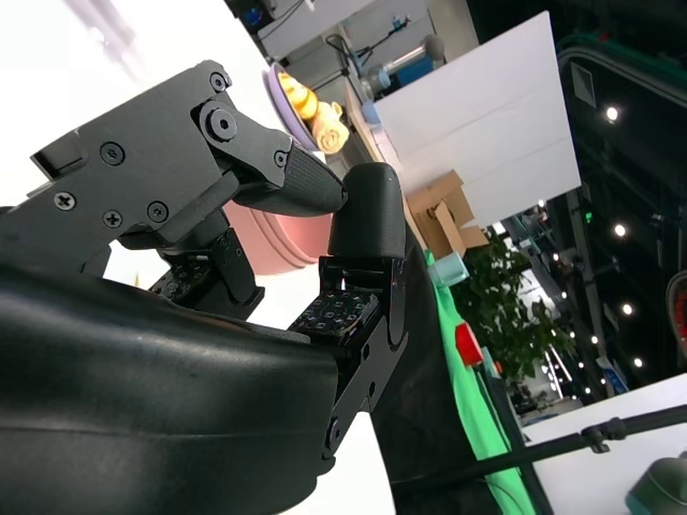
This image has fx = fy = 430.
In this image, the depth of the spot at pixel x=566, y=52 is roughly 367 centimeters.
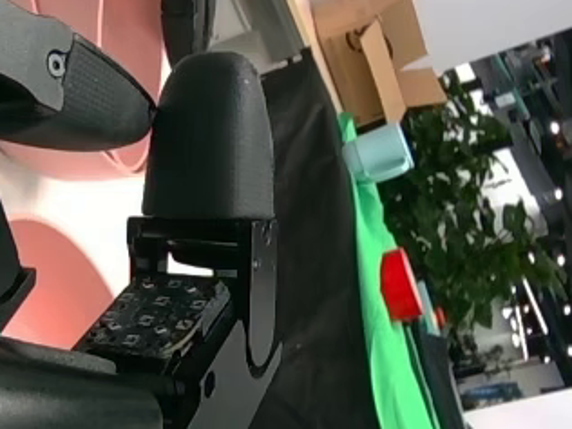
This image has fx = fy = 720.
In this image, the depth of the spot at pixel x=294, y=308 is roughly 96 centimeters.
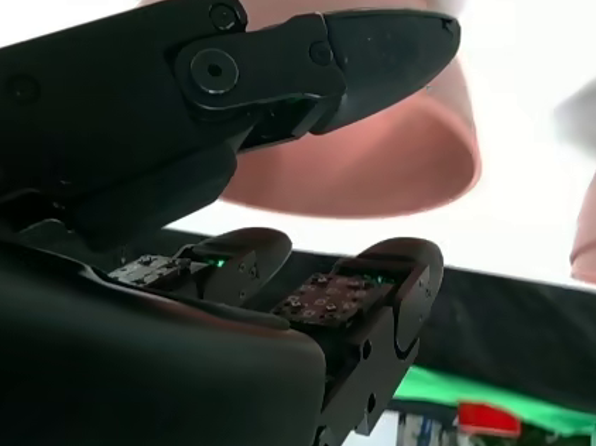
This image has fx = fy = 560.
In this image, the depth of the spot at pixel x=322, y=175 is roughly 25 centimeters.
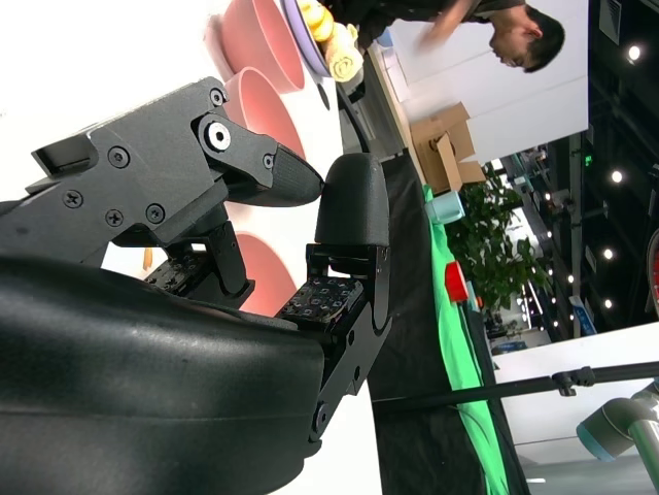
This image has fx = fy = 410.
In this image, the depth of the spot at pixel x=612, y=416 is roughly 110 centimeters.
